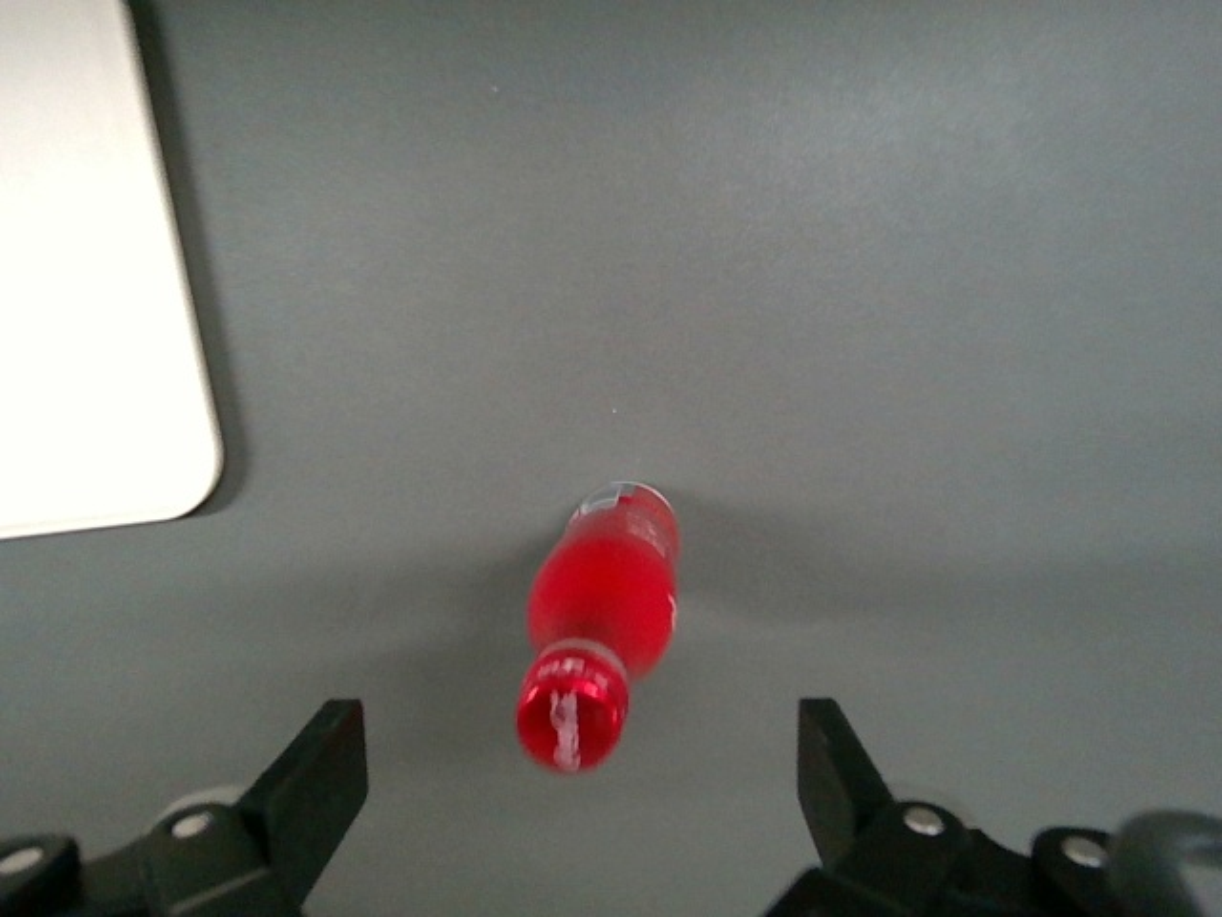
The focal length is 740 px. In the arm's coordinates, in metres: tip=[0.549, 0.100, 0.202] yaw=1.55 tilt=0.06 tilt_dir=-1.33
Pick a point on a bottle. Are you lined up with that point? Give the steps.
Bottle: pixel (606, 606)
Going straight down, the gripper lands at: (586, 660)
Offset right in the picture: about 0.002 m
Offset up in the picture: about -0.001 m
Picture right, in the arm's axes = (cos(yaw), sin(yaw)) = (cos(1.55), sin(1.55)) = (0.021, 1.000)
Picture up, in the arm's axes = (-sin(yaw), cos(yaw)) = (-1.000, 0.021)
Move = offset right * picture right + offset up * picture up = 0.002 * (0.021, 1.000) + (-0.001) * (-1.000, 0.021) = (0.001, 0.002) m
New position = tip + move = (0.549, 0.100) + (0.001, 0.002) = (0.550, 0.102) m
Distance to move = sqrt(0.001^2 + 0.002^2) = 0.002 m
Lined up (within 0.02 m)? 0.002 < 0.02, so yes
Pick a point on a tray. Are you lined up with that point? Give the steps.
Tray: pixel (86, 287)
Going straight down, the gripper lands at: (586, 660)
Offset right in the picture: about -0.252 m
Offset up in the picture: about 0.110 m
Picture right, in the arm's axes = (cos(yaw), sin(yaw)) = (cos(1.55), sin(1.55)) = (0.021, 1.000)
Picture up, in the arm's axes = (-sin(yaw), cos(yaw)) = (-1.000, 0.021)
Move = offset right * picture right + offset up * picture up = -0.252 * (0.021, 1.000) + 0.110 * (-1.000, 0.021) = (-0.115, -0.250) m
New position = tip + move = (0.549, 0.100) + (-0.115, -0.250) = (0.434, -0.150) m
Distance to move = sqrt((-0.115)^2 + (-0.250)^2) = 0.275 m
Lined up (within 0.02 m)? 0.275 >= 0.02, so no
